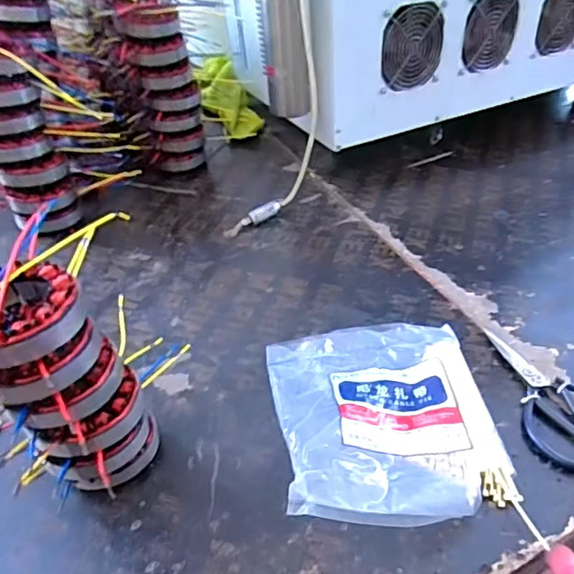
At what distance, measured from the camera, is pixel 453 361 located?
0.54m

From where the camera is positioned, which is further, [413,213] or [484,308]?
[413,213]

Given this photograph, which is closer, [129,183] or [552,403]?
[552,403]

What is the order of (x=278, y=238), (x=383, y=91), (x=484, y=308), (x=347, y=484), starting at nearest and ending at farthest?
(x=347, y=484), (x=484, y=308), (x=278, y=238), (x=383, y=91)

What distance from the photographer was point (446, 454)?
451 millimetres

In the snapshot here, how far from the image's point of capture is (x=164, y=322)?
64.6 cm

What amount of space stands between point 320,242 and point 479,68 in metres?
0.43

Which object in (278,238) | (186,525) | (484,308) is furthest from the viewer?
(278,238)

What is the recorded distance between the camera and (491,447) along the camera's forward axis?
0.45 m

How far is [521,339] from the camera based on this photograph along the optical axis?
58.6cm

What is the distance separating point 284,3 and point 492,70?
0.38 m

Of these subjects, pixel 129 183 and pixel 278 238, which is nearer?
pixel 278 238

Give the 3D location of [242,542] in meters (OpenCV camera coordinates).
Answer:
(-0.036, 0.205, 0.421)

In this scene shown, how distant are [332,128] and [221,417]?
503 mm

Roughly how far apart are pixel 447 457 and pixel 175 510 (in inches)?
9.30

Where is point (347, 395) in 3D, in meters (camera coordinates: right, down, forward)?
(0.057, 0.103, 0.501)

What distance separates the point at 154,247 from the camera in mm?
778

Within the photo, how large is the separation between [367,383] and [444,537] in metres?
0.16

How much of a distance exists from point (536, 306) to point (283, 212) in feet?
1.25

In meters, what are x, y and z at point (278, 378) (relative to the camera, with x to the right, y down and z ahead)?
(-0.007, 0.094, 0.551)

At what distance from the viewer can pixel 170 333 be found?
627 millimetres

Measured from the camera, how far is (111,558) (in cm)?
42.1

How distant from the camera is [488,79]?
95.1 cm
